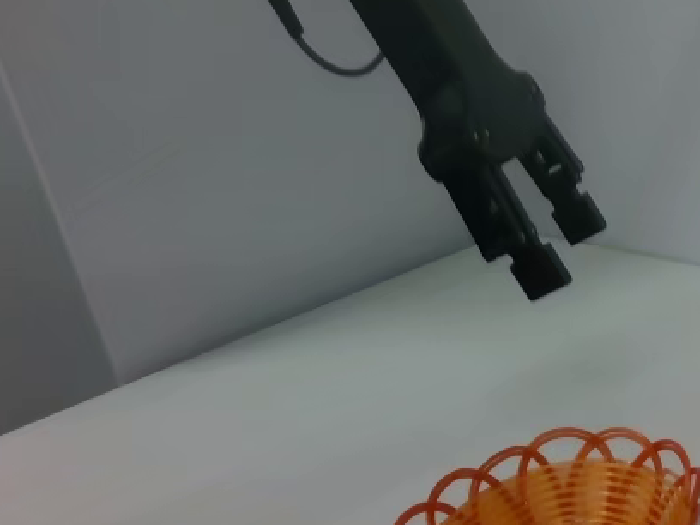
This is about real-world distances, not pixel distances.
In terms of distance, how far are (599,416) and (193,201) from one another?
1.552 ft

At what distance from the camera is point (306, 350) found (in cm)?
87.8

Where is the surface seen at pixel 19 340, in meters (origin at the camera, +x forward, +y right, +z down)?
(1.332, -0.408, 0.096)

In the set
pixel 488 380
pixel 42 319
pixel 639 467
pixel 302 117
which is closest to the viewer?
pixel 639 467

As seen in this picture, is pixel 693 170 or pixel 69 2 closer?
pixel 693 170

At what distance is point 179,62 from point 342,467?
0.442 metres

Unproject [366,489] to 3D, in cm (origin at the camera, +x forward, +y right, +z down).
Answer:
(60.6, 1.0, 13.1)

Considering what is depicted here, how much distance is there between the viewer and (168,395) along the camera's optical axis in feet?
2.867

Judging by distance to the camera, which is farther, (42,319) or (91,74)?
(42,319)

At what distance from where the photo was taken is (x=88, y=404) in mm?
916

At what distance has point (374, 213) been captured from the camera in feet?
3.328

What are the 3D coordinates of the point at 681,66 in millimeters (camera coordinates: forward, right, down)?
(726, 237, -140)

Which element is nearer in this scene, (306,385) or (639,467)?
(639,467)

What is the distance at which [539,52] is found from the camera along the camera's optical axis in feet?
2.930

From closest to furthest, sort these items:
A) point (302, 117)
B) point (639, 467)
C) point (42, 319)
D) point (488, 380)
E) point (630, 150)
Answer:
point (639, 467), point (488, 380), point (630, 150), point (302, 117), point (42, 319)

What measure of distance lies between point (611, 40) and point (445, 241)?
0.313 metres

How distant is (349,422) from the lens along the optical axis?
0.707m

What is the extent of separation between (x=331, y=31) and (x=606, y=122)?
0.285 metres

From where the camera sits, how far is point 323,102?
98.1cm

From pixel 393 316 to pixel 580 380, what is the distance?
26.1 centimetres

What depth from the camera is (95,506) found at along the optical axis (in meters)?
0.700

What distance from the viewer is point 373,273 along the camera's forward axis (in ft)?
3.353

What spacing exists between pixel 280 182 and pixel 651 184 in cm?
34.6
